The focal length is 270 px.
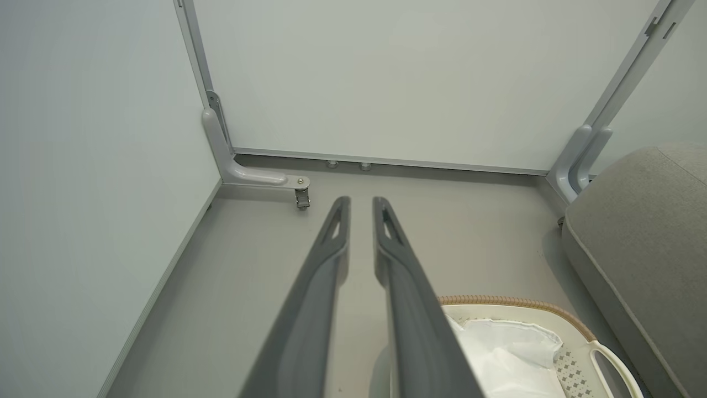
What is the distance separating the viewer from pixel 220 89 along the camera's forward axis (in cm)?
58.7

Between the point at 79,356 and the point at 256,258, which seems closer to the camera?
the point at 79,356

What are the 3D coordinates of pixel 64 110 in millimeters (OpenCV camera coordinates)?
(-280, -79, 246)

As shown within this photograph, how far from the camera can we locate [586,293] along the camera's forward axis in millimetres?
556

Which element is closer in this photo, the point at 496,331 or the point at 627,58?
the point at 496,331

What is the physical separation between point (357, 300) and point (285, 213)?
0.267 m

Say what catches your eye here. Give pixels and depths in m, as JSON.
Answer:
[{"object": "bare floor", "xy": [248, 288], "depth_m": 0.508}]

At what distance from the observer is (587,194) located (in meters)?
0.524

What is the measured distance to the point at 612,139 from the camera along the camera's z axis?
692 millimetres

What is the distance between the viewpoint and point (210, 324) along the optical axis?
45.3 cm

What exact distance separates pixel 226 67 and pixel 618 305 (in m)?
0.864

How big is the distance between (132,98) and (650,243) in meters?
0.767

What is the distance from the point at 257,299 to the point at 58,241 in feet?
1.008

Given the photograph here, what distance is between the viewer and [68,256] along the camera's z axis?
0.264m

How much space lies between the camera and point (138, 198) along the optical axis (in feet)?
1.172

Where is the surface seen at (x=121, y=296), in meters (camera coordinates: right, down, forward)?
(-0.303, 0.138, 0.340)

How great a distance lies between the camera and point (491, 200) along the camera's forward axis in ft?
2.465

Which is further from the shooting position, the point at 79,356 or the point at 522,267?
the point at 522,267
